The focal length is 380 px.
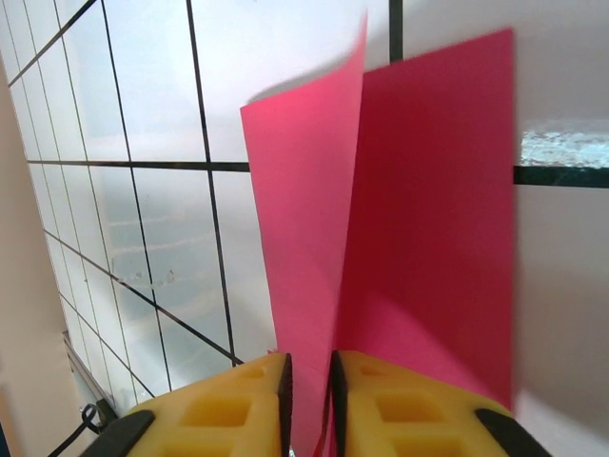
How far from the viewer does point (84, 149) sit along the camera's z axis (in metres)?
0.312

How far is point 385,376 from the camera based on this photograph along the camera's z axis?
75mm

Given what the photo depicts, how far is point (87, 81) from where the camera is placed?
0.270 meters

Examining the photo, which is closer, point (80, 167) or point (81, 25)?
point (81, 25)

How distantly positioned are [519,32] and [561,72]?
0.012 m

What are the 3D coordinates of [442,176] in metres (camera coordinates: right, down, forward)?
(0.034, -0.014, 0.092)

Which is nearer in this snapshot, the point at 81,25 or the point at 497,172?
the point at 497,172

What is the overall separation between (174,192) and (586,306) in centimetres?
18.6

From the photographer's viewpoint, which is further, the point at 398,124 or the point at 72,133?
the point at 72,133

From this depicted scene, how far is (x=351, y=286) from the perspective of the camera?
120mm

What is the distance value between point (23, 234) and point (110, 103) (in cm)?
45.1

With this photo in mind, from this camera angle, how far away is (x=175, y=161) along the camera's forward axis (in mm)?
196

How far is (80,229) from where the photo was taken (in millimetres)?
387

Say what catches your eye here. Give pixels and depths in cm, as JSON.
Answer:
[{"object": "paper", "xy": [428, 190], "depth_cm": 9.5}]

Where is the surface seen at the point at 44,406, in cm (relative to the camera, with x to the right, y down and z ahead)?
(-44.8, 29.9, 64.2)

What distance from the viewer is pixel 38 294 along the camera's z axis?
59.8 cm

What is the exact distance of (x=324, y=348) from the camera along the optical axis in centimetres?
13.8
